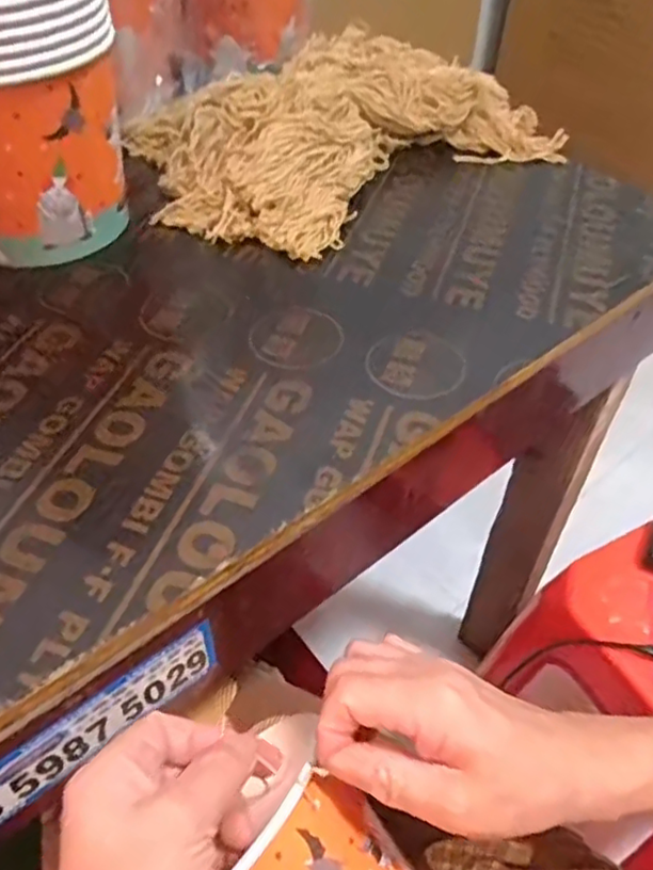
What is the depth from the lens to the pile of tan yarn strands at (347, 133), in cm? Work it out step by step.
Edge pixels: (150, 225), (503, 86)
True size parallel to the image plane ≈ 33.0 cm
Apparent size = sqrt((503 - 150)^2 + (225 - 86)^2) = 379 px
Focal length ≈ 650 px
Depth = focal length * true size / apparent size = 650 * 33.0 / 379 = 56.6 cm
